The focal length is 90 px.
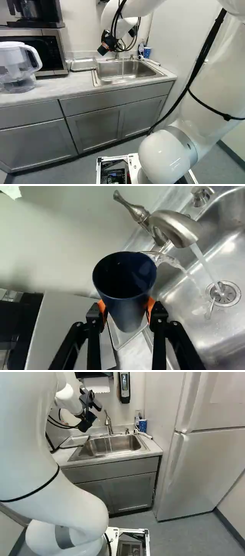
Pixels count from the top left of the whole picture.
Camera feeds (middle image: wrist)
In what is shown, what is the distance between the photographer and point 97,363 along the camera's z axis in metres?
0.080

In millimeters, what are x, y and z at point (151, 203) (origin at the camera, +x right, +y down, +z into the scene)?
(108, -336, 387)

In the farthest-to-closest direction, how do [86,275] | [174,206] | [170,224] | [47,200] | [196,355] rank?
[86,275], [174,206], [47,200], [170,224], [196,355]

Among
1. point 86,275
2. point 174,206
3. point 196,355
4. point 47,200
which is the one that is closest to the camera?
point 196,355

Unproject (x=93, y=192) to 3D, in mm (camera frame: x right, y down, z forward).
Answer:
(-111, -302, 306)

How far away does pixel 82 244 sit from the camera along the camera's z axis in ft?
1.322

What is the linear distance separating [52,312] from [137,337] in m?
0.358

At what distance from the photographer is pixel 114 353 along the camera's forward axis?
1.395ft

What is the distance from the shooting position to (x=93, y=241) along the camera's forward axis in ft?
1.344

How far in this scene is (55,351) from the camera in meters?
0.285

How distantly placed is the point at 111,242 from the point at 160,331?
1.406ft

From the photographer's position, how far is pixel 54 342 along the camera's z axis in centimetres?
30.1

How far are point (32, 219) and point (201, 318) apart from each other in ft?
2.489

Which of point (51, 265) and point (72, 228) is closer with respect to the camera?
point (72, 228)

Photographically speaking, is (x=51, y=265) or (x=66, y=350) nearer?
(x=66, y=350)

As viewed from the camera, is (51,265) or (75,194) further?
(51,265)

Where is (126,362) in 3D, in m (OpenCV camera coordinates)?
(0.000, 0.333, 0.372)

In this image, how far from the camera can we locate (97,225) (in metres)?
0.374

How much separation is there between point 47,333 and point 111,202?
520mm

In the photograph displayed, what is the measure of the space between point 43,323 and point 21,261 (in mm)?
271

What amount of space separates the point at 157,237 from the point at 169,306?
1.180 feet

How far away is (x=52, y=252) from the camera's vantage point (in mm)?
382

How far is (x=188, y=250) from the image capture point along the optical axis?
0.410m
